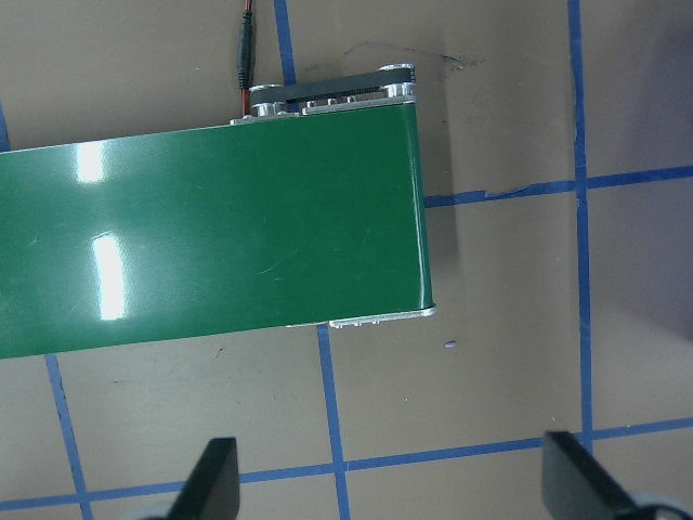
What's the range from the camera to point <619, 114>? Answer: The depth of point <619, 114> is 16.7 inches.
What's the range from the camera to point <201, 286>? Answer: The depth of point <201, 286> is 14.7 inches.
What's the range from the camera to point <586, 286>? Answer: The depth of point <586, 286> is 17.8 inches.
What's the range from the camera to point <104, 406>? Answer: The depth of point <104, 406> is 18.1 inches.
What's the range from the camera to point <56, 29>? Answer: The depth of point <56, 29> is 15.8 inches.
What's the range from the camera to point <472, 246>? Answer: The depth of point <472, 246> is 17.4 inches.
